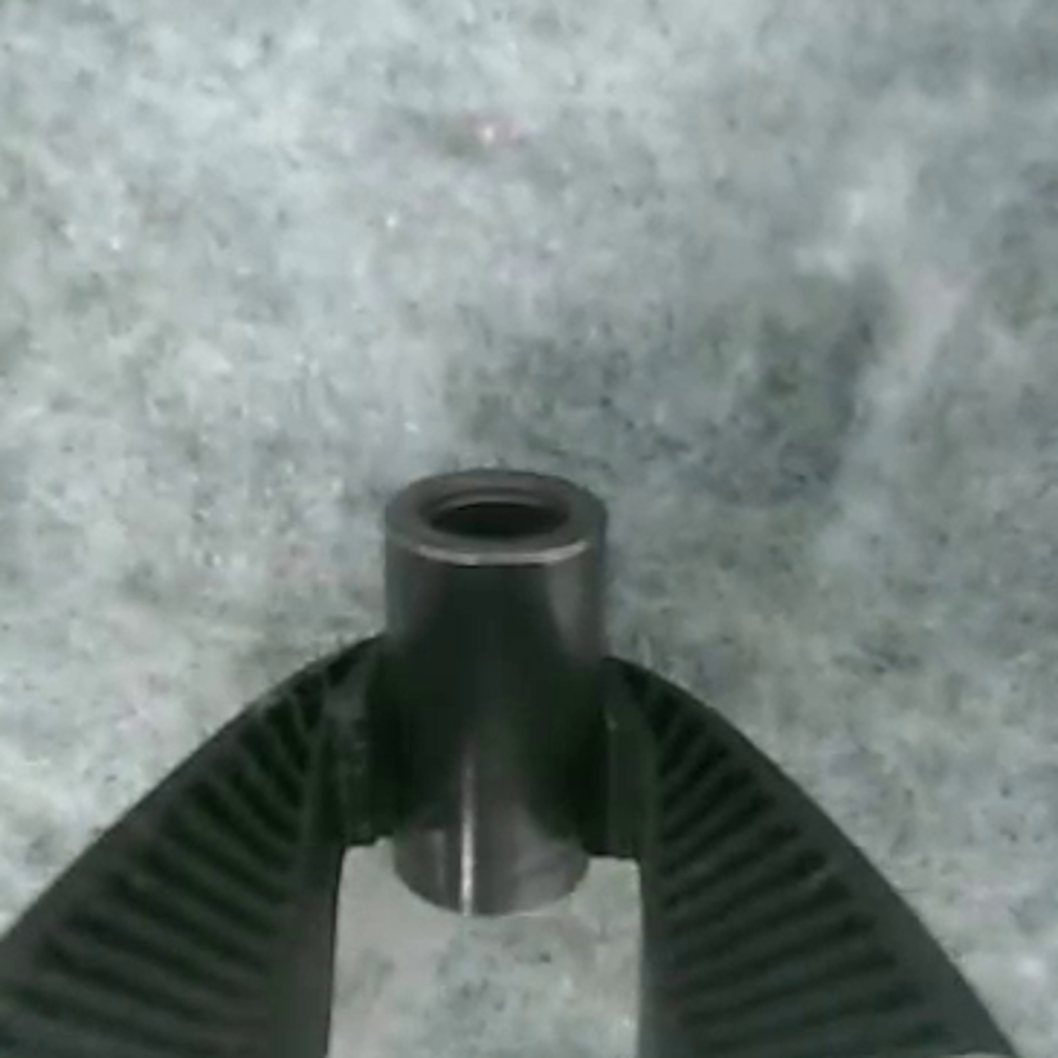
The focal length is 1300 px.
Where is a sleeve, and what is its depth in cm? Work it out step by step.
Location: (491, 592)
Endpoints: (495, 471), (495, 914)
Span in the image = 914 - 471 = 443 px
Physical span ≈ 3.9 cm
Distance from the camera = focal length × physical span / span in the image = 1300 × 3.9 / 443 = 11.4 cm
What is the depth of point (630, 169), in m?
0.125
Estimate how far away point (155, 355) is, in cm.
12.7
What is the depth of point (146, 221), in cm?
12.5
